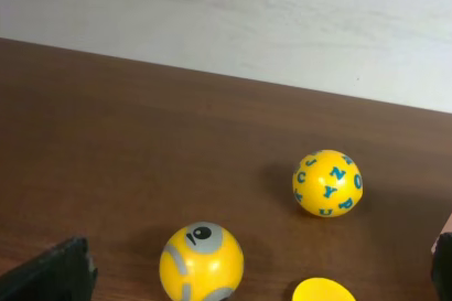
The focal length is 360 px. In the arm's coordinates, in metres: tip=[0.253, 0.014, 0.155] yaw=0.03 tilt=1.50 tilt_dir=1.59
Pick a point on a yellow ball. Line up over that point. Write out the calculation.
Yellow ball: at (203, 255)
Where the gripper would land: below the image
Gap right in the image ≈ -0.022 m
Gap up in the image ≈ 0.091 m
Image right, in the arm's axes = (cos(yaw), sin(yaw)) = (cos(0.03), sin(0.03)) = (1.000, 0.030)
Image up, in the arm's axes = (-sin(yaw), cos(yaw)) = (-0.030, 1.000)
Move = gap right × image right + gap up × image up = -0.022 × (1.000, 0.030) + 0.091 × (-0.030, 1.000) = (-0.025, 0.090) m
New position = tip + move = (0.253, 0.014) + (-0.025, 0.090) = (0.228, 0.104) m
Length of the move = √((-0.025)² + 0.090²) = 0.093 m
Lined up before moving (within 0.02 m)? 0.093 ≥ 0.02, so no
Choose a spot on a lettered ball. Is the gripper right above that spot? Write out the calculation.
Lettered ball: at (327, 183)
Where the gripper would land: below the image
Gap right in the image ≈ 0.073 m
Gap up in the image ≈ 0.186 m
Image right, in the arm's axes = (cos(yaw), sin(yaw)) = (cos(0.03), sin(0.03)) = (1.000, 0.030)
Image up, in the arm's axes = (-sin(yaw), cos(yaw)) = (-0.030, 1.000)
Move = gap right × image right + gap up × image up = 0.073 × (1.000, 0.030) + 0.186 × (-0.030, 1.000) = (0.067, 0.188) m
New position = tip + move = (0.253, 0.014) + (0.067, 0.188) = (0.320, 0.202) m
Length of the move = √(0.067² + 0.188²) = 0.200 m
Lined up (within 0.02 m)? 0.200 ≥ 0.02, so no
